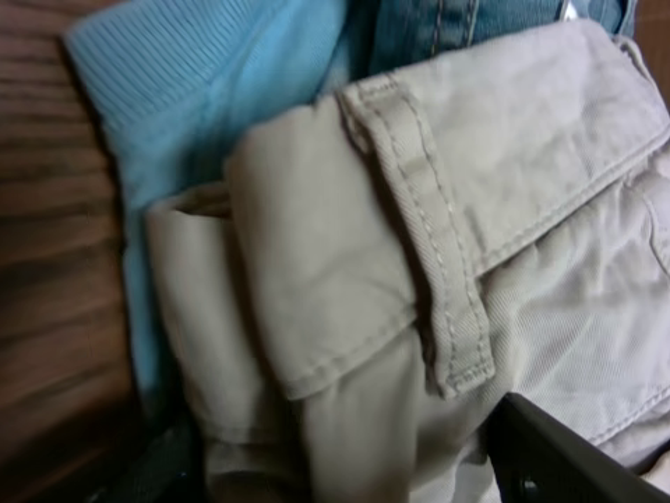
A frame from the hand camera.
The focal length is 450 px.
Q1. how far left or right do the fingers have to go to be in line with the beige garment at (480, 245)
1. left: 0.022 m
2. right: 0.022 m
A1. 2. right: 0.022 m

